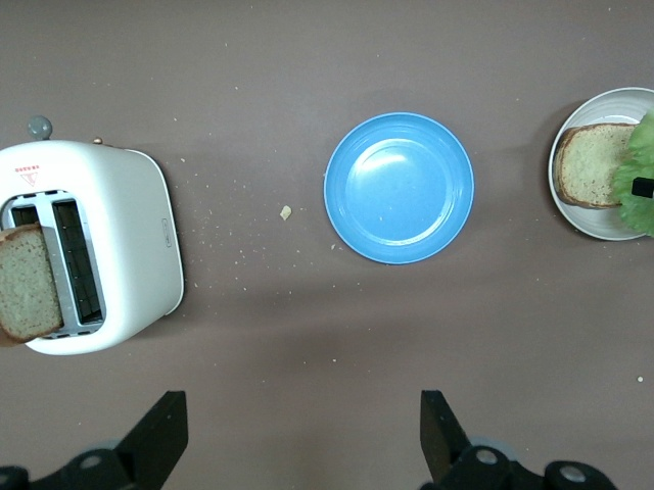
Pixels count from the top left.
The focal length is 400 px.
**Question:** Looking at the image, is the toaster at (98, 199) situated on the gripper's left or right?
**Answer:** Pretty sure it's left.

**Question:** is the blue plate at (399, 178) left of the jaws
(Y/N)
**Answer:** N.

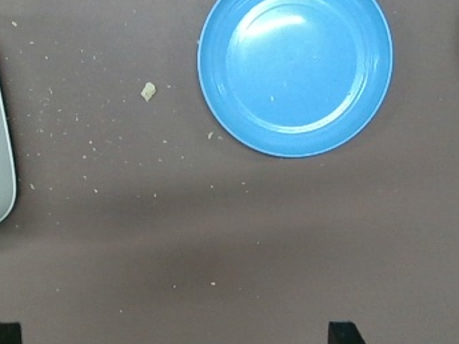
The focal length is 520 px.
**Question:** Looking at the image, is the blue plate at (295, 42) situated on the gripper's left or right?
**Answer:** Pretty sure it's right.

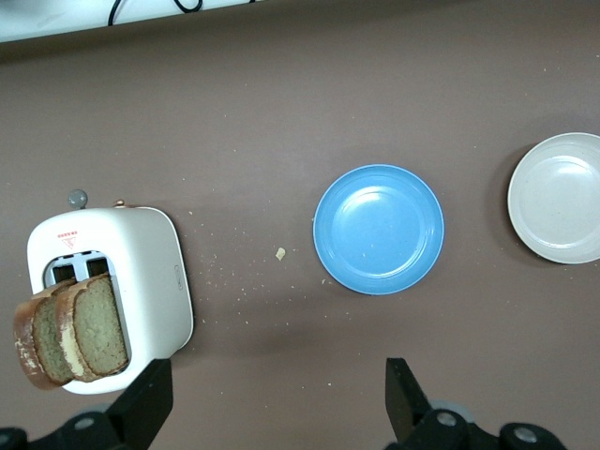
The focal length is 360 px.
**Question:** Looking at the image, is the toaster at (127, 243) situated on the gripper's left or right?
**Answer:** Pretty sure it's left.

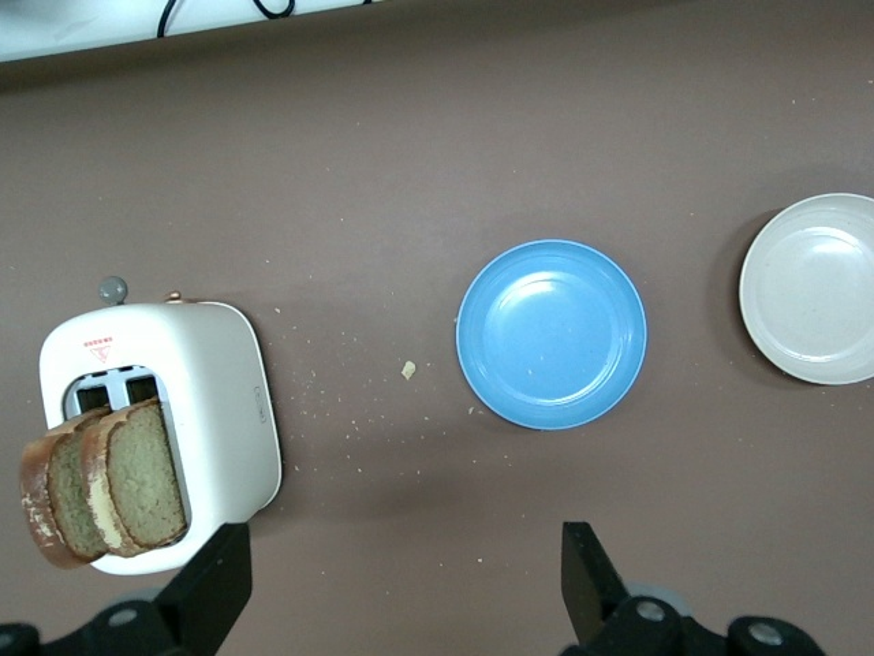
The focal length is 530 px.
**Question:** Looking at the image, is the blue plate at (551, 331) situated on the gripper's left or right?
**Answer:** Pretty sure it's right.

